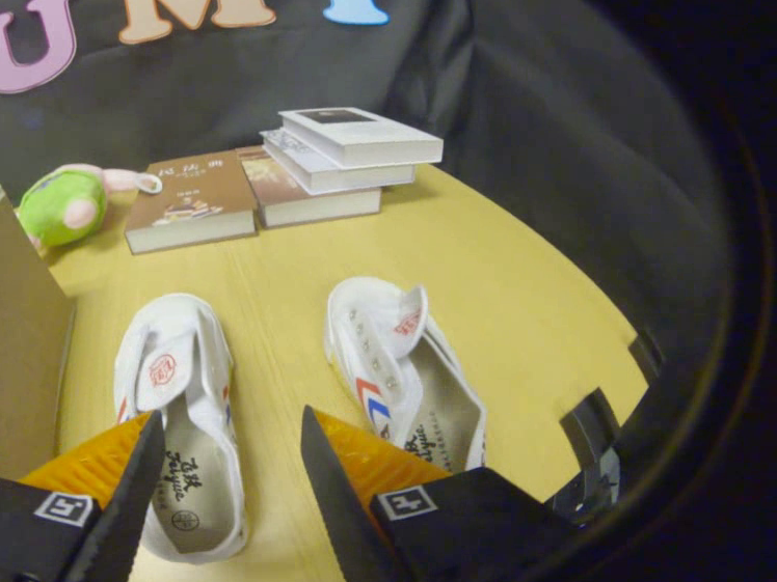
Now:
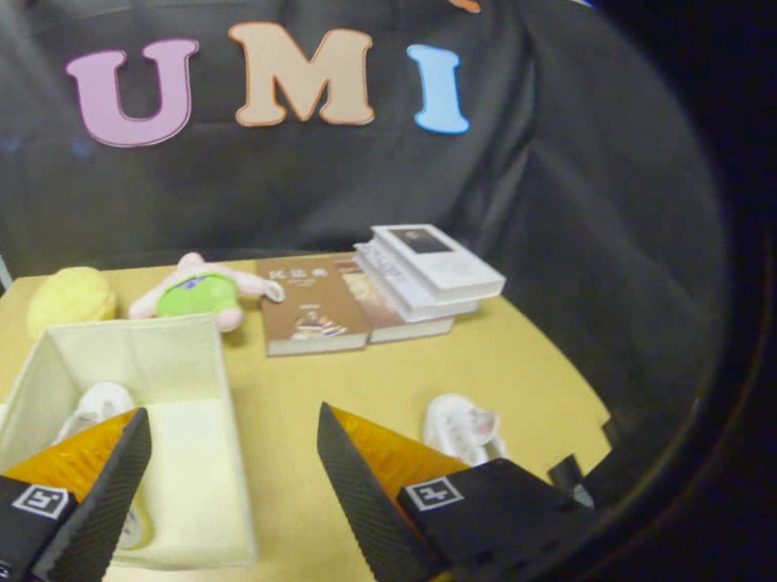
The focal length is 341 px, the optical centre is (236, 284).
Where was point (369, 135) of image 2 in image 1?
[273, 34]
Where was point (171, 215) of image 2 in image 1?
[76, 144]
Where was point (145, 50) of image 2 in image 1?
[29, 5]
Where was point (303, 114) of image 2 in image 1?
[192, 23]
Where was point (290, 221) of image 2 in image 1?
[199, 131]
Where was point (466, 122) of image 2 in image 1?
[385, 15]
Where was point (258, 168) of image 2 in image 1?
[152, 82]
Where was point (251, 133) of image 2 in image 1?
[141, 51]
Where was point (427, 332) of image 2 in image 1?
[346, 211]
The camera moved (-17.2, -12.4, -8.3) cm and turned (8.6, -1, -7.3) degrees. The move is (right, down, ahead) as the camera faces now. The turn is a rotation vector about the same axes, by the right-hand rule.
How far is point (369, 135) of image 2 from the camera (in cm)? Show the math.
In image 1: (273, 34)
Lens distortion: too large to triangulate
Depth ≈ 75.0 cm
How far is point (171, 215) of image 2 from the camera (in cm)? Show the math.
In image 1: (76, 144)
Lens distortion: too large to triangulate
Depth ≈ 85.1 cm
